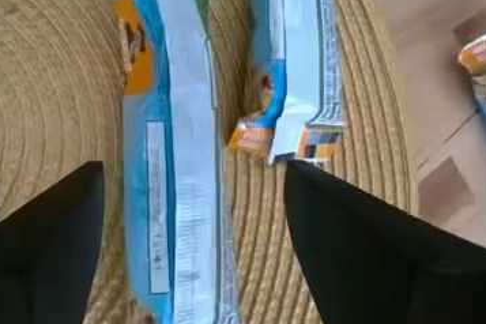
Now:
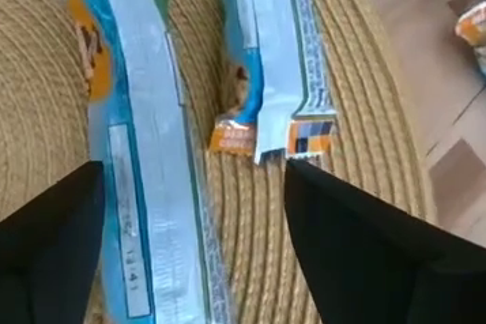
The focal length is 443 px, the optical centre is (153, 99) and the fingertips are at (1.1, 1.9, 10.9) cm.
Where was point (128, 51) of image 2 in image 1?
[172, 53]
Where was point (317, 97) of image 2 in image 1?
[331, 109]
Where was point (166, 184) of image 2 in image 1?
[194, 177]
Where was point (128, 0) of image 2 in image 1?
[174, 5]
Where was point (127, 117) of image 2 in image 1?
[165, 115]
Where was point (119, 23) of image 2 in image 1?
[165, 26]
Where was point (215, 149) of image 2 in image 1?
[233, 147]
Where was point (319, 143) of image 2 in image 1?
[325, 151]
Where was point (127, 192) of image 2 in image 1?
[158, 181]
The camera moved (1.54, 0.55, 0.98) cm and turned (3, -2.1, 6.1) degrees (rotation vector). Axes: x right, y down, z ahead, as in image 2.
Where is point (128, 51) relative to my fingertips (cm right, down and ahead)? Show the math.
Match in image 1: (172, 53)
Lens distortion: small
Without the rotation = (172, 53) rotated by (-3, 2.1, -6.1) degrees = (184, 74)
Parallax in x = 184 - 128 = 56 px
Pixels from centre = 184 - 153 = 31 px
Depth = (focal length × move right - pixels from centre × move ahead) / parallax = (443 × 1.54 - 31 × 0.98) / 56 = (682.22 - 30.38) / 56 = 651.84 / 56 = 11.6 cm
Right of the camera = (x - centre x) × depth / focal length = (128 - 153) × 11.6 / 443 = -0.7 cm
Down from the camera = (y - centre y) × depth / focal length = (51 - 99) × 11.6 / 443 = -1.3 cm
From the fingertips = (right, down, depth) - fingertips = (-0.7, -1.3, 11.6) - (1.1, 1.9, 10.9) = (-1.8, -3.2, 0.7) cm
If I closed now, would that point be between the fingertips? no
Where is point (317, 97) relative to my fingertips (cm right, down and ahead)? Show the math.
Match in image 1: (331, 109)
Lens distortion: small
Without the rotation = (331, 109) rotated by (-3, 2.1, -6.1) degrees = (352, 112)
Parallax in x = 352 - 317 = 35 px
Pixels from centre = 352 - 153 = 199 px
Depth = (focal length × move right - pixels from centre × move ahead) / parallax = (443 × 1.54 - 199 × 0.98) / 35 = (682.22 - 195.02) / 35 = 487.2 / 35 = 13.9 cm
Right of the camera = (x - centre x) × depth / focal length = (317 - 153) × 13.9 / 443 = 5.1 cm
Down from the camera = (y - centre y) × depth / focal length = (97 - 99) × 13.9 / 443 = -0.1 cm
From the fingertips = (right, down, depth) - fingertips = (5.1, -0.1, 13.9) - (1.1, 1.9, 10.9) = (4.0, -2.0, 3.0) cm
If I closed now, would that point be between the fingertips? no
